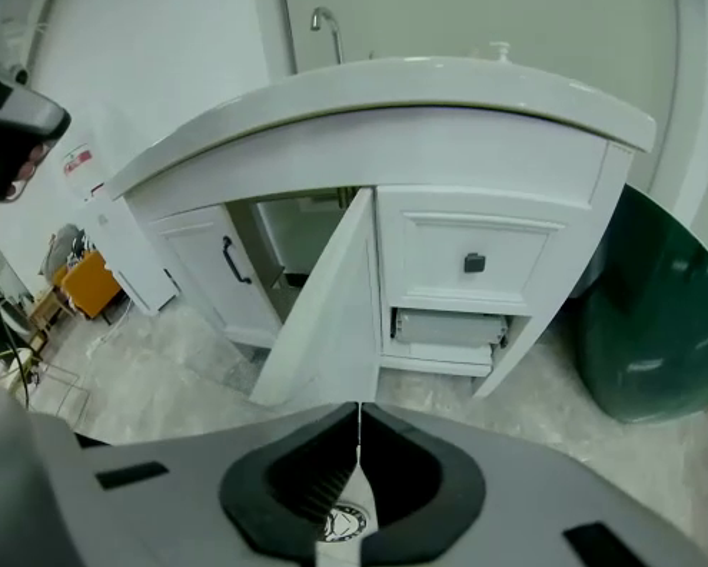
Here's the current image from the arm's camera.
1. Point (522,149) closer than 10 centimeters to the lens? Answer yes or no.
No
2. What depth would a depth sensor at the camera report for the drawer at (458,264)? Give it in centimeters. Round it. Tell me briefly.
The camera sees the drawer at (458,264) at a depth of 31 centimeters.
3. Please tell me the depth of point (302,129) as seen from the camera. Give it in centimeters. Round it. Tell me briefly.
Point (302,129) appears at a camera distance of 24 centimeters.
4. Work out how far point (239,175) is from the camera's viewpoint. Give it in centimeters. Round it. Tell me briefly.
The camera sees point (239,175) at a depth of 30 centimeters.
